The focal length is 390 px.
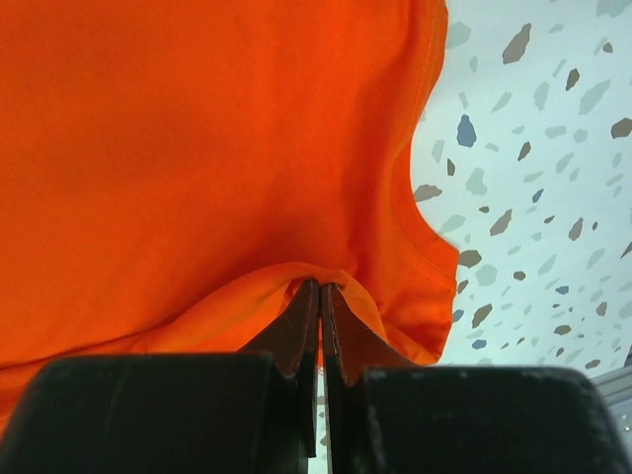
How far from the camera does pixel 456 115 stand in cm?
23.1

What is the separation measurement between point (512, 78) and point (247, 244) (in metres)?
0.187

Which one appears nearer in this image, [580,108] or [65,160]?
[65,160]

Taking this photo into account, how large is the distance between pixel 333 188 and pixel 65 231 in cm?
14.9

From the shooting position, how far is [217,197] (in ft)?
0.715

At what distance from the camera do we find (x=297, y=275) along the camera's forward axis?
0.225 metres

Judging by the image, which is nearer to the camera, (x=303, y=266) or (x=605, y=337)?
(x=303, y=266)

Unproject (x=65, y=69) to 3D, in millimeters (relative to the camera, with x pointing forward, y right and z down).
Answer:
(170, -114, -77)

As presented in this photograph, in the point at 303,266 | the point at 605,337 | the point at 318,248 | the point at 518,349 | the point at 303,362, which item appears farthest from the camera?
the point at 605,337

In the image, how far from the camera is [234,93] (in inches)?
7.55

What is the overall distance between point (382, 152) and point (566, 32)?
12.8 centimetres

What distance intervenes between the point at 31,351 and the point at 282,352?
22.7cm

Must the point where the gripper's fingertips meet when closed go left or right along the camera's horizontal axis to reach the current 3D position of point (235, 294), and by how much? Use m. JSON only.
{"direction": "left", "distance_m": 0.050}

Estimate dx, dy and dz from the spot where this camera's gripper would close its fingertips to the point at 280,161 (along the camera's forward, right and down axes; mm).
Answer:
(69, -23, -64)

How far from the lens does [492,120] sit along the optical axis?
23.9 cm

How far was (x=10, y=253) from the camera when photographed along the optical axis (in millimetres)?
202

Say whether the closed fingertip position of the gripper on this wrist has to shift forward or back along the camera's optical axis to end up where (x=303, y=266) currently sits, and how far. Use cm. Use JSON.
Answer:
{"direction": "forward", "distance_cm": 7.9}

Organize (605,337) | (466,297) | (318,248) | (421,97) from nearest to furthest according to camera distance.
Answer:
(421,97)
(318,248)
(466,297)
(605,337)

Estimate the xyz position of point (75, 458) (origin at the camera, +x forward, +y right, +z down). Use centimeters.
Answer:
(2.9, -1.9, 1.6)

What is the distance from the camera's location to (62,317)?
0.226m

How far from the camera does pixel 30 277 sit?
0.693ft

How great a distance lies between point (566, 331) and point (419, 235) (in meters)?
0.225

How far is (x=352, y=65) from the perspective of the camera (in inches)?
7.90

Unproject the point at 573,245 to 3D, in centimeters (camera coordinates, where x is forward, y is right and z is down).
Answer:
(31.6, 20.5, 0.2)

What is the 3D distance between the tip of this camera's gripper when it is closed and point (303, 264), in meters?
0.082

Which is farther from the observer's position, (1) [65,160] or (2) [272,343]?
(1) [65,160]

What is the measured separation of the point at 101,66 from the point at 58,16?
0.87 inches
